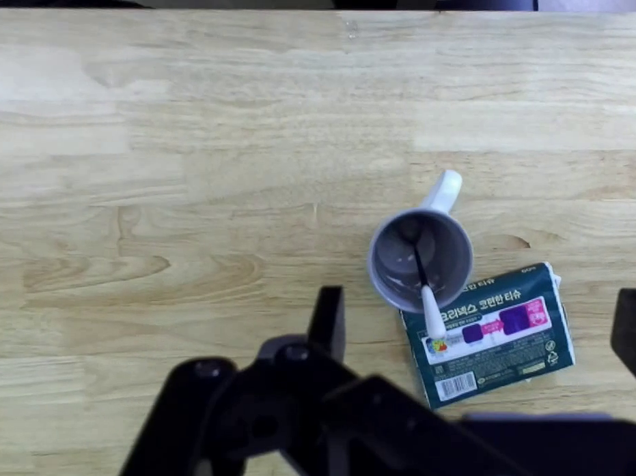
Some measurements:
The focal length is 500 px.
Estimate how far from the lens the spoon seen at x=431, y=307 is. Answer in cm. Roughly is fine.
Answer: 38 centimeters.
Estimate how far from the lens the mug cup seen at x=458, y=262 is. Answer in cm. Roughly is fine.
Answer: 42 centimeters.
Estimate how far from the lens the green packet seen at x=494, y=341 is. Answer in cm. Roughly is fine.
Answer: 50 centimeters.
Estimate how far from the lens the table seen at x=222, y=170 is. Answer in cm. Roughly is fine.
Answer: 50 centimeters.
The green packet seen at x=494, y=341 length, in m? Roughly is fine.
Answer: 0.16 meters.
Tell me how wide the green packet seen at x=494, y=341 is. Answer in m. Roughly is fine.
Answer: 0.11 meters.
